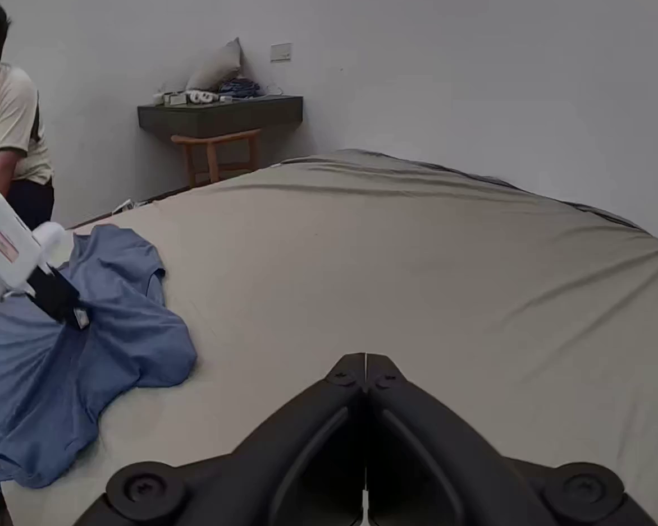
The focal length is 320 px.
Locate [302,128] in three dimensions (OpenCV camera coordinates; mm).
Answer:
(-153, -725, 1625)

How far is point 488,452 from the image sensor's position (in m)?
0.059

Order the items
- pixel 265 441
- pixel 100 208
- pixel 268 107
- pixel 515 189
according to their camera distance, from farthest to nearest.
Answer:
pixel 100 208, pixel 268 107, pixel 515 189, pixel 265 441

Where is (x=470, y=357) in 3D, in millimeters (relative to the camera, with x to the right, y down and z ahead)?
(196, 138, 411)

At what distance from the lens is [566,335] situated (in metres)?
0.420

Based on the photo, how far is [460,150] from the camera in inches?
44.27

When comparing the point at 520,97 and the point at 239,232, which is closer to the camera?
the point at 239,232

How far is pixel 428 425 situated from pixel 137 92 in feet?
7.533

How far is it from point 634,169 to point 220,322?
1.272m

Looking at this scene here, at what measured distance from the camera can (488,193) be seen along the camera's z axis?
97.3 cm

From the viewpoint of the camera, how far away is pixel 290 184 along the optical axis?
3.287 ft

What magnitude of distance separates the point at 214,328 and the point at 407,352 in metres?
0.289

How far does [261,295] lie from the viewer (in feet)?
1.774

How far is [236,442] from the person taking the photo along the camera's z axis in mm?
318

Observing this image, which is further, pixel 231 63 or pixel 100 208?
pixel 100 208

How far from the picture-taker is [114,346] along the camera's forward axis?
15.14 inches

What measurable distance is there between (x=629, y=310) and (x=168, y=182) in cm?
245.8

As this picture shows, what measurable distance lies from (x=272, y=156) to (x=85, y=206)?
130.6cm

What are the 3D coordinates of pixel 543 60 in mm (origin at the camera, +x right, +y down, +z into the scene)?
(719, -676, 761)

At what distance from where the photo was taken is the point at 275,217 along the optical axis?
80.7cm

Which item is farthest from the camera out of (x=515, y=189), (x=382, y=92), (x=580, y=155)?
(x=382, y=92)

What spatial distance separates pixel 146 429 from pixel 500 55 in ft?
4.438

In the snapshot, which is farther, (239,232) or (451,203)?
(451,203)
